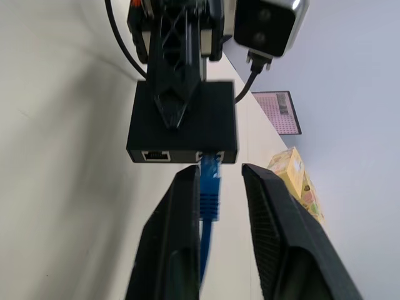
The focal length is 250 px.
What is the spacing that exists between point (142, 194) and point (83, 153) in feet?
0.206

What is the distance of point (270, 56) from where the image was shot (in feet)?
0.541

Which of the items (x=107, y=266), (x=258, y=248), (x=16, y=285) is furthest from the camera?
(x=107, y=266)

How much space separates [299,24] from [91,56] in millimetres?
171

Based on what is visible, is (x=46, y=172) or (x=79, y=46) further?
(x=79, y=46)

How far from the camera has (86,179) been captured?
17.6cm

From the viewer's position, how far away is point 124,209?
19.4 cm

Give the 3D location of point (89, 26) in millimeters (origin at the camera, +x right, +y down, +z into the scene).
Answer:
(-100, -114, 228)

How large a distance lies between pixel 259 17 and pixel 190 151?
0.304 feet

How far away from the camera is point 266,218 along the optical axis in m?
0.069

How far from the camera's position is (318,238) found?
0.204 ft

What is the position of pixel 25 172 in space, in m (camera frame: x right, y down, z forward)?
(-0.099, 0.013, 0.142)

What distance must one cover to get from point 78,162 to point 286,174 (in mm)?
388

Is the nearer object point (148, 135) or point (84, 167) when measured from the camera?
point (148, 135)

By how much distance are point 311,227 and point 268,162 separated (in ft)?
1.699

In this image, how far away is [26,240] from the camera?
13.2 centimetres

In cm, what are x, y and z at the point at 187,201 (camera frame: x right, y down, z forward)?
(-0.2, 1.5, 7.0)

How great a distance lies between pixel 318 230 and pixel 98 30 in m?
0.254

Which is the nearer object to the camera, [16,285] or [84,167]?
[16,285]

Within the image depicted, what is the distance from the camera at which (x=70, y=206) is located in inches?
6.27

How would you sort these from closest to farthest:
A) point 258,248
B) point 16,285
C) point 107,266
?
point 258,248 < point 16,285 < point 107,266

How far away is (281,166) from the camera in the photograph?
51.2cm

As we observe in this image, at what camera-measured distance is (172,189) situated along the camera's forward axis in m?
0.076
